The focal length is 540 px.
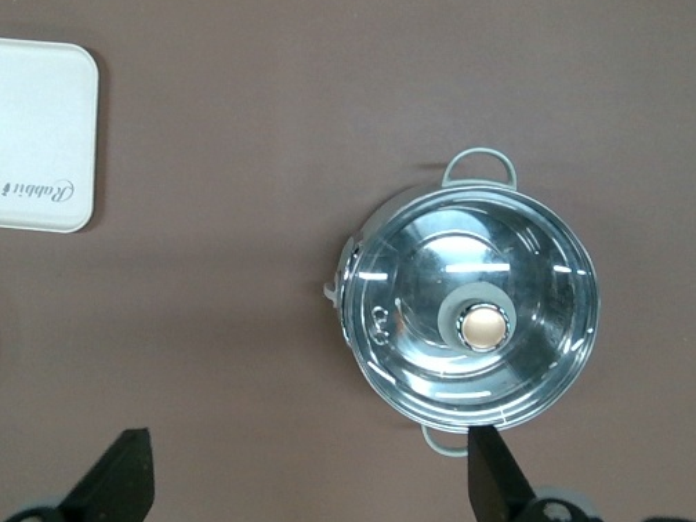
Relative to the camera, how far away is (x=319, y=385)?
0.659 m

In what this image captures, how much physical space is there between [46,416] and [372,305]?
45.5 centimetres

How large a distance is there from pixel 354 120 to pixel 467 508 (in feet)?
1.630

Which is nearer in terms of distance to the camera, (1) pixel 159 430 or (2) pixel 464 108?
(2) pixel 464 108

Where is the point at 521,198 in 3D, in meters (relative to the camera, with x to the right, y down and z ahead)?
(0.163, -0.059, 0.500)

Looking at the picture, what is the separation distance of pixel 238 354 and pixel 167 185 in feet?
0.721

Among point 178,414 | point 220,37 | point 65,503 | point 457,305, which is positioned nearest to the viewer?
point 65,503

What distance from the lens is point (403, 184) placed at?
0.622 meters

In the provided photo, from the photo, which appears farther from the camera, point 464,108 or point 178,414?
point 178,414

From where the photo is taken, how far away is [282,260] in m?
0.639

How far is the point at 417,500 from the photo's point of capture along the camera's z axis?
0.676 meters

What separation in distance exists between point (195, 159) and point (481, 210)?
33.3 centimetres

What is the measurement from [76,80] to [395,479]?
615 mm

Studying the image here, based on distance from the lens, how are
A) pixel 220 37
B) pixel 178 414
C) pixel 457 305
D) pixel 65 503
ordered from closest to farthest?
1. pixel 65 503
2. pixel 457 305
3. pixel 220 37
4. pixel 178 414

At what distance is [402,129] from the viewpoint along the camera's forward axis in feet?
2.013

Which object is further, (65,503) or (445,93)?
(445,93)

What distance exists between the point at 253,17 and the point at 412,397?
0.453 meters

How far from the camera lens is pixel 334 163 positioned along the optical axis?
0.621m

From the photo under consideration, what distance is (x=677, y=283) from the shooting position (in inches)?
24.81

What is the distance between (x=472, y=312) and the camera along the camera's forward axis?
0.462 metres

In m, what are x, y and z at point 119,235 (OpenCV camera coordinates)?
(-0.275, -0.031, 0.639)

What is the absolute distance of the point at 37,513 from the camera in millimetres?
109

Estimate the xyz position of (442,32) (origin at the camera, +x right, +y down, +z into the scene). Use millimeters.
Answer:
(108, -260, 597)
